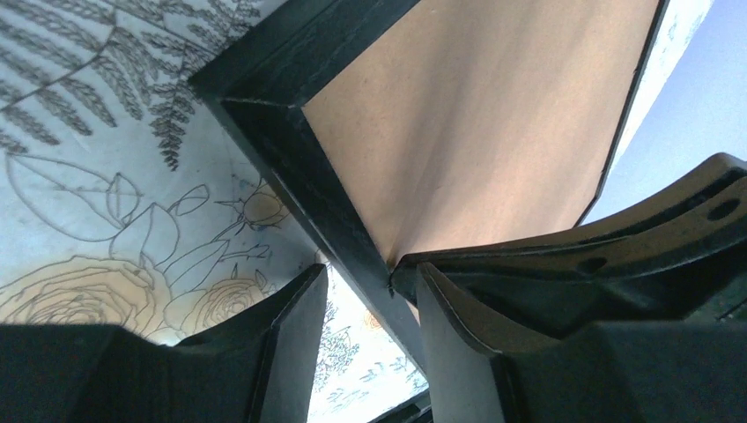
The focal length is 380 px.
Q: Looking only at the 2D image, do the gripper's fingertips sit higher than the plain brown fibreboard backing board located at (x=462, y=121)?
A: No
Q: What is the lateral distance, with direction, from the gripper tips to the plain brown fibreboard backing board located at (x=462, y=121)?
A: Right 4.0 centimeters
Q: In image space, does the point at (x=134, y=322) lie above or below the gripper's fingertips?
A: Below
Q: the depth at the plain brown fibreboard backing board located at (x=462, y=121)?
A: 16.5 centimeters
